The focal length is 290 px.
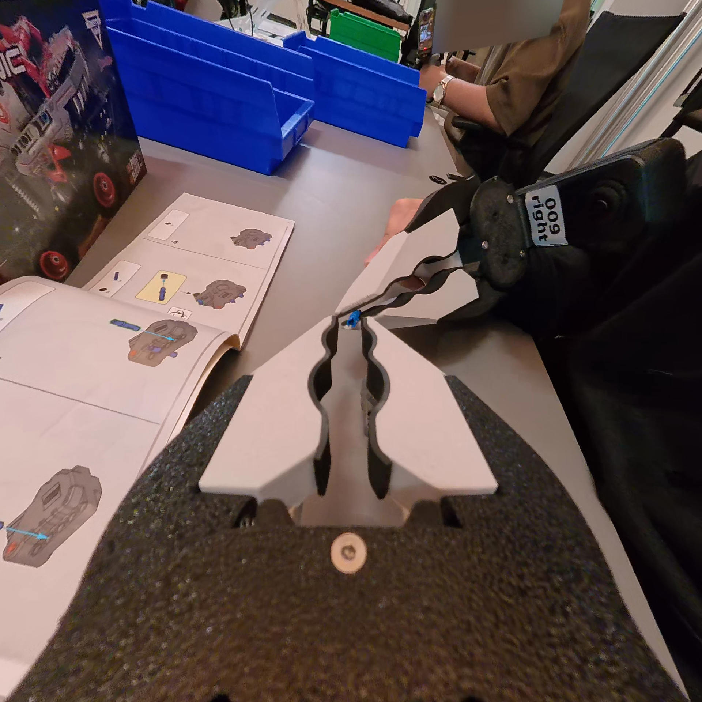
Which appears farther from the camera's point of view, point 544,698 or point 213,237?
point 213,237

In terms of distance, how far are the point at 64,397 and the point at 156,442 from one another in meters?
0.051

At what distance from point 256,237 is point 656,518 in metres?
0.403

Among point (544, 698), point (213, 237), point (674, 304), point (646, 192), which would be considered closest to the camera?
point (544, 698)

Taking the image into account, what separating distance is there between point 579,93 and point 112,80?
125.8 centimetres

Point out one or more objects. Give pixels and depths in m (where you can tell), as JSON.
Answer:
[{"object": "table", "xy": [342, 197], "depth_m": 0.420}, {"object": "blue pin", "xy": [354, 316]}]

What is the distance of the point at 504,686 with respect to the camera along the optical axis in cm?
3.8

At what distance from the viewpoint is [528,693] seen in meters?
0.037

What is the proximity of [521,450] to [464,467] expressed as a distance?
1.6 centimetres

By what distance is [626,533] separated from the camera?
0.208 meters

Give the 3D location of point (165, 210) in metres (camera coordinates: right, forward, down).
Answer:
(-0.194, 0.308, -0.148)

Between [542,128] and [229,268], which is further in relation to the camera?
[542,128]

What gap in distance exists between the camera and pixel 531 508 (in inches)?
2.39

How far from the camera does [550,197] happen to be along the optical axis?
190 mm

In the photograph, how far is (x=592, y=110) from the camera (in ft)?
2.838

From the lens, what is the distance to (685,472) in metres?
0.199

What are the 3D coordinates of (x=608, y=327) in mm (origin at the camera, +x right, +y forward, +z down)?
(238, 272, -22)

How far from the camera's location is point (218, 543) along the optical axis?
0.168 ft
